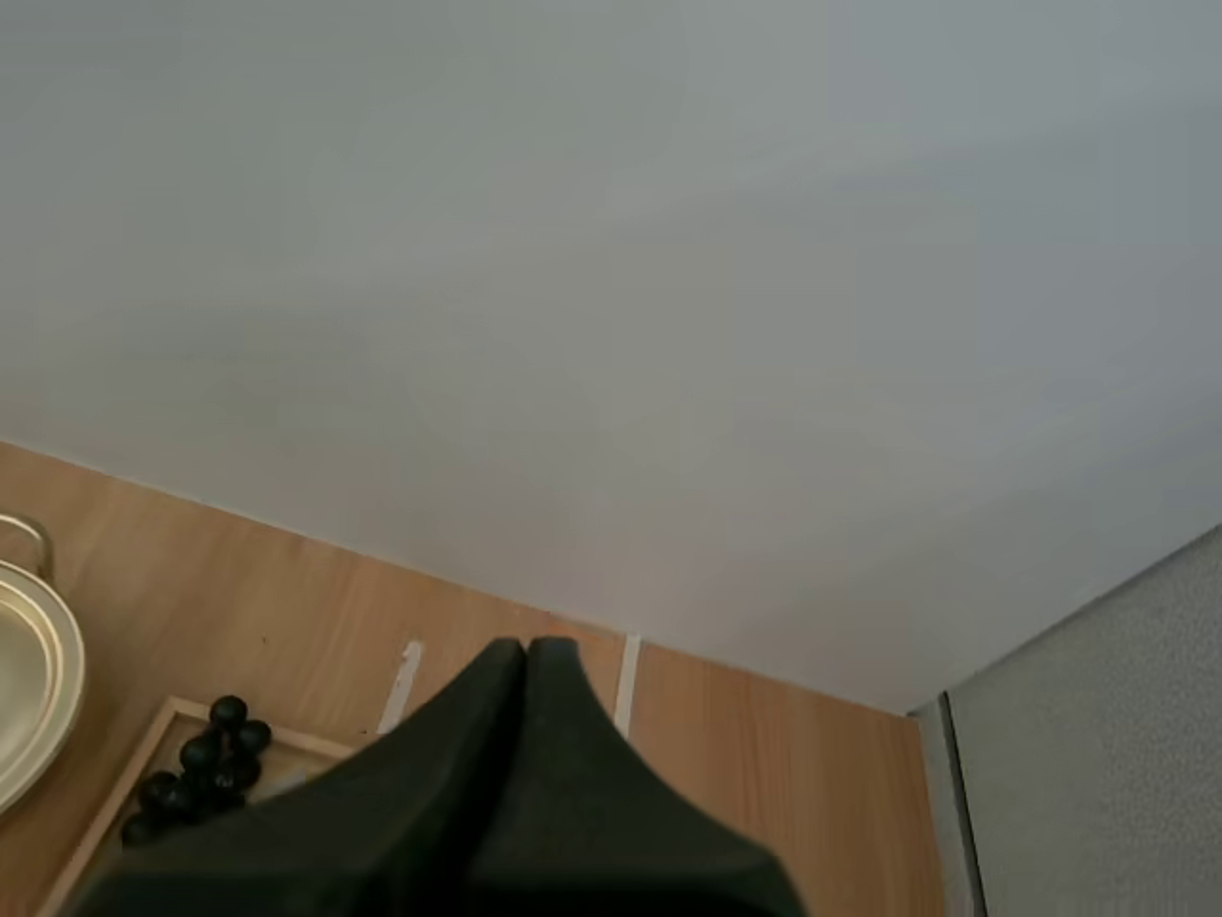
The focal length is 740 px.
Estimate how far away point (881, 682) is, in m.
0.615
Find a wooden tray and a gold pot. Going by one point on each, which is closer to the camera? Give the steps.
Wooden tray: at (298, 755), depth ≈ 46.0 cm
Gold pot: at (41, 635), depth ≈ 40.3 cm
Depths: 40.3 < 46.0
Closer: gold pot
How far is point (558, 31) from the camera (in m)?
0.284
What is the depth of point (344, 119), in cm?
32.1
